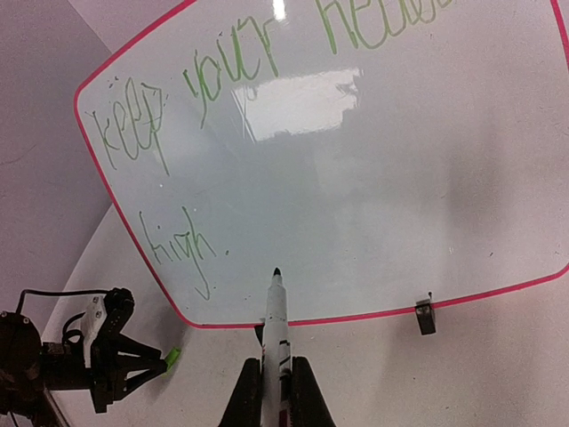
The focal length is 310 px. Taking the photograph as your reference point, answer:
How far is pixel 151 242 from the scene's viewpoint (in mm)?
298

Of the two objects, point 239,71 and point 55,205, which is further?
point 55,205

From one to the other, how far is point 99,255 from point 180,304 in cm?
39.4

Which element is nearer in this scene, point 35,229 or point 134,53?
point 134,53

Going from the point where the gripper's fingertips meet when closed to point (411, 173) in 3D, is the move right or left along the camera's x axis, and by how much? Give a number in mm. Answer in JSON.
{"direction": "right", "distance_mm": 88}

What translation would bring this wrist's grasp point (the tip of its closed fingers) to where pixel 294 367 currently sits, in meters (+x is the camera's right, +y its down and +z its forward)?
(0.003, -0.006, -0.011)

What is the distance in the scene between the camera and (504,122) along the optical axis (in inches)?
6.12

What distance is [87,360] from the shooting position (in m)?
0.26

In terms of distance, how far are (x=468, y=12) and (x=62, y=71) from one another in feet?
2.69

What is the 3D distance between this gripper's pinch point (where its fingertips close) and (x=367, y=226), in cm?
15.0

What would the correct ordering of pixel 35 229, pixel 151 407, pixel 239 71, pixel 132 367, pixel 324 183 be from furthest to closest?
pixel 35 229 > pixel 151 407 > pixel 132 367 > pixel 324 183 > pixel 239 71

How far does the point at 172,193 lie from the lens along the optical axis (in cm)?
25.9

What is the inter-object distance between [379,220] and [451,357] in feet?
0.48

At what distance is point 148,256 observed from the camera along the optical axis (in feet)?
1.02

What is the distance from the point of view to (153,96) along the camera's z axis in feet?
0.71

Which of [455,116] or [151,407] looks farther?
[151,407]

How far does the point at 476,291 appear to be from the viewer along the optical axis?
0.22 metres

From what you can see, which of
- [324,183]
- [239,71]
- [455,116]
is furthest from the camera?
[324,183]

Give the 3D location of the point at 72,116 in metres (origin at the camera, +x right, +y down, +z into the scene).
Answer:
(-0.511, -0.245, 0.619)

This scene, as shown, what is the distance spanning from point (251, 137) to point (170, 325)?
30.7cm

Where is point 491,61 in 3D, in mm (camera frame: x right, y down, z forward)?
(131, -94, 140)

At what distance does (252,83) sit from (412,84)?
0.341 feet

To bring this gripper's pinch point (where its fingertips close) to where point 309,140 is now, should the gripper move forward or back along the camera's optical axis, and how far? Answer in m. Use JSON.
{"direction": "forward", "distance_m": 0.109}

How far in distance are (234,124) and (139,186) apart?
0.12 metres

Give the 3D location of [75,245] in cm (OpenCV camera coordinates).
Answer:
(-51.0, 7.7, 65.4)

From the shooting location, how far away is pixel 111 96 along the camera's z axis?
22.8cm

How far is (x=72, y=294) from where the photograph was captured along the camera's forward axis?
0.57 metres
